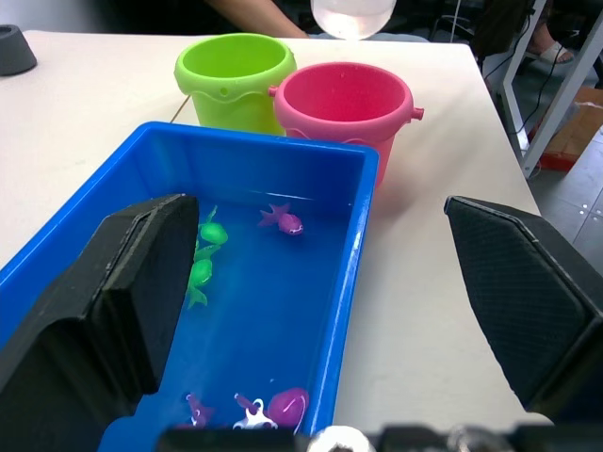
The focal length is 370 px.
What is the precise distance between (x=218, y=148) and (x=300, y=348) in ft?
0.55

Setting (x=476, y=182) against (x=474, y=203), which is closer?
(x=474, y=203)

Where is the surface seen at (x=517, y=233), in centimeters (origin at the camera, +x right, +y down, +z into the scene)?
(4.2, 0.2, 7.2)

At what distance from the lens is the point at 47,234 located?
0.730 ft

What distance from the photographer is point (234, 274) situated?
278 millimetres

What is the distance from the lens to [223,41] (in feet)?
1.31

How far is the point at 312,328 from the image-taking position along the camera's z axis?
0.25 metres

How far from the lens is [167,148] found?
307 millimetres

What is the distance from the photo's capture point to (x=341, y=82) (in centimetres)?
34.8

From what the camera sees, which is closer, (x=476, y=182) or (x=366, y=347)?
(x=366, y=347)

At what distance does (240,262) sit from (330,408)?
0.496 feet

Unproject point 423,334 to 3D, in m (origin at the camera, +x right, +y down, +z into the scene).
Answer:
(0.083, 0.074, 0.250)

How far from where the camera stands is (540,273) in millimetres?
66

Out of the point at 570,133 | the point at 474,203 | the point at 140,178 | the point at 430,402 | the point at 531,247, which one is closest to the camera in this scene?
the point at 531,247

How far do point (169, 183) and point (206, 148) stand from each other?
0.179ft

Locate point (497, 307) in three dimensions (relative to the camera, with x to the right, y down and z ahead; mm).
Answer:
(42, 18, 79)

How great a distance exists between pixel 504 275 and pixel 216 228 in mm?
246

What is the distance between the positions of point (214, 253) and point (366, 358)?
0.452ft

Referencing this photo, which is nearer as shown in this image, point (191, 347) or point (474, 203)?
point (474, 203)

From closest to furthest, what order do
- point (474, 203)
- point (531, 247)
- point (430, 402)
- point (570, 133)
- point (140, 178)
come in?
point (531, 247), point (474, 203), point (430, 402), point (140, 178), point (570, 133)

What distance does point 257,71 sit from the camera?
0.40 m

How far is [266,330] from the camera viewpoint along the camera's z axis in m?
0.25
